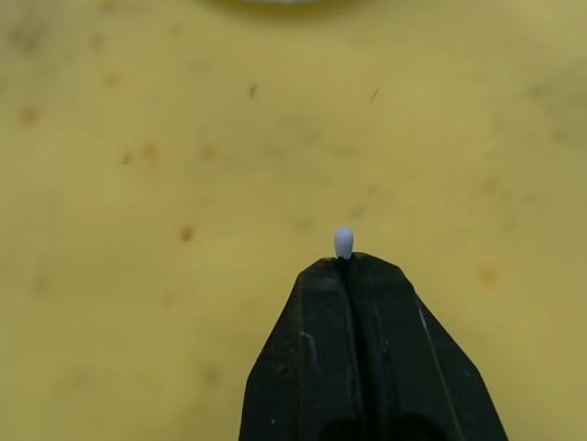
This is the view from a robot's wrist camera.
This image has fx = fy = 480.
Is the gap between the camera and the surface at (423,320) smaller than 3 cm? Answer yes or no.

No

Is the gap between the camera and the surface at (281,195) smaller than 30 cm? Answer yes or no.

Yes

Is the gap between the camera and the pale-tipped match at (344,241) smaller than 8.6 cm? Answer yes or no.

No

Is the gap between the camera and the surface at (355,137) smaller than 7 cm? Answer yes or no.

No

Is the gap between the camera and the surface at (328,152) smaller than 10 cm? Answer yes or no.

No

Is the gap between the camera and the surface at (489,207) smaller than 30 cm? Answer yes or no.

Yes

